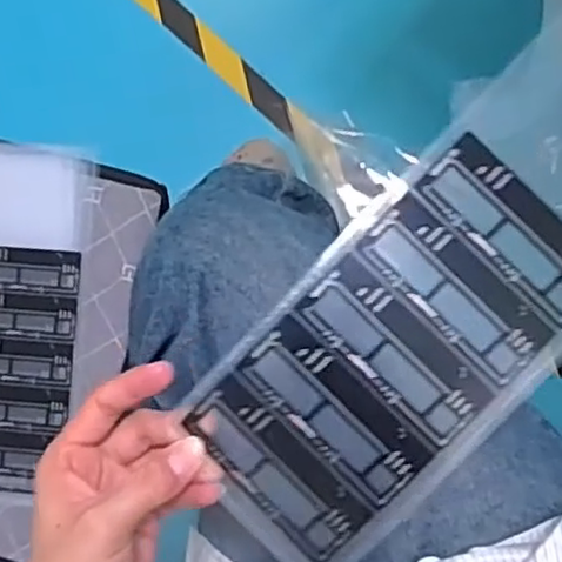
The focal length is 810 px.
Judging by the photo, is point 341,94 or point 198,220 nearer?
point 198,220

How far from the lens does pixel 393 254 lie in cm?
34.7

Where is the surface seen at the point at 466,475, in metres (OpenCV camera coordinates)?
(0.104, 0.110, 0.459)

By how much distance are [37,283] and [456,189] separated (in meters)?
0.39

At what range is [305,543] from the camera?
34.6 centimetres

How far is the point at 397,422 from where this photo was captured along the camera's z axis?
34.3 cm

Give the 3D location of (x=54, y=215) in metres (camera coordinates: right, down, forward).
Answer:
(-0.179, -0.052, 0.631)

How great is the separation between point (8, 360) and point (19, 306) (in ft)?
0.14

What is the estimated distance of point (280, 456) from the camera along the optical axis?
1.133 feet

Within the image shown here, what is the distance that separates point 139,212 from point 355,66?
1.746ft

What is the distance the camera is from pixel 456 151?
1.143 ft

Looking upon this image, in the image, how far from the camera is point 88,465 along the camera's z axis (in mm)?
365

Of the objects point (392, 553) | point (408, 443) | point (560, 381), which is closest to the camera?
point (408, 443)

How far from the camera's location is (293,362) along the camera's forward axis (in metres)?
0.34

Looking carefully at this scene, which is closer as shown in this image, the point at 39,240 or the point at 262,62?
the point at 39,240

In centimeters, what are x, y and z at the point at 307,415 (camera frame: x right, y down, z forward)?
(1.1, 5.8, 34.5)

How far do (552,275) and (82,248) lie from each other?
0.39 meters

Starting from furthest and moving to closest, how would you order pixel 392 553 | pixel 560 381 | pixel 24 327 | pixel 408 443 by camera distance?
pixel 560 381 > pixel 24 327 > pixel 392 553 > pixel 408 443

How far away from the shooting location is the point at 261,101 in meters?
1.09

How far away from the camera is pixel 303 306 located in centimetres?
34.6

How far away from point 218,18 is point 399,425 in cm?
88.2

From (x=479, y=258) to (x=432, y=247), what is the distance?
0.02 m

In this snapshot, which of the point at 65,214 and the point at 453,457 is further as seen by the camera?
the point at 65,214
